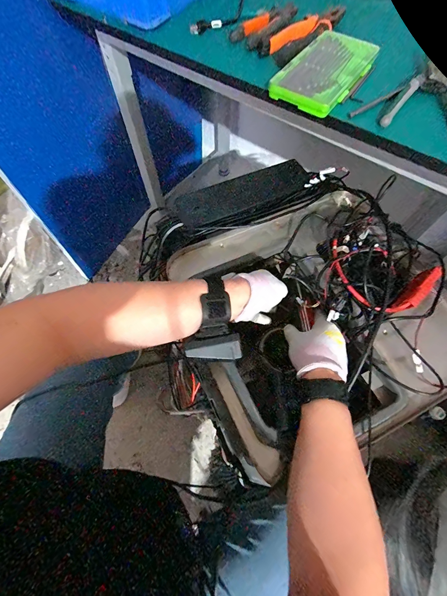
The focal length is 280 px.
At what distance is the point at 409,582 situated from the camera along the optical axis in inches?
21.85

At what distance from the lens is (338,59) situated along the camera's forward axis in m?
0.43

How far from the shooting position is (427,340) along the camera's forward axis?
427 millimetres

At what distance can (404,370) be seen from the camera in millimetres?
393

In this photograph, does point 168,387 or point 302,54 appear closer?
point 302,54

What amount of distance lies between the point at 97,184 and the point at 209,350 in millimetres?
844

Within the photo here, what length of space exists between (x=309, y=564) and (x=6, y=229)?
4.248ft

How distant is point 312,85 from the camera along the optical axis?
1.312ft

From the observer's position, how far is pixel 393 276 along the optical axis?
43.3 cm

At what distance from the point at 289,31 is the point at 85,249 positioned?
0.95 metres

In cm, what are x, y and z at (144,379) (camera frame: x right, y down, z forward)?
(-25.9, 27.0, 92.8)

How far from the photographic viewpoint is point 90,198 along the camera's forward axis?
96.6cm

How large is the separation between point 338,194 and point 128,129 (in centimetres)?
65.0

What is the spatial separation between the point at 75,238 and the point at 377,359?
1.06 m

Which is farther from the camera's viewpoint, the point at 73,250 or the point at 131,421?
the point at 73,250

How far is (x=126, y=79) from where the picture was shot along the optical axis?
2.234ft

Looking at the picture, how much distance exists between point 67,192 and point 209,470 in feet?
3.19

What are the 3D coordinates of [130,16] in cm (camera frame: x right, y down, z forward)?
(-16.8, -50.6, 50.7)

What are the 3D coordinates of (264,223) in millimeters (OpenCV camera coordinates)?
(72, -130, 490)

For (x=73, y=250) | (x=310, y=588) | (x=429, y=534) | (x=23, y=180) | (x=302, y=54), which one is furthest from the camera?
(x=73, y=250)

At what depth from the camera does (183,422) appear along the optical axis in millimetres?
902

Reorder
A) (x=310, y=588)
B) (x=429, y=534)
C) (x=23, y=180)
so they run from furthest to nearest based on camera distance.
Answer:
(x=23, y=180)
(x=429, y=534)
(x=310, y=588)
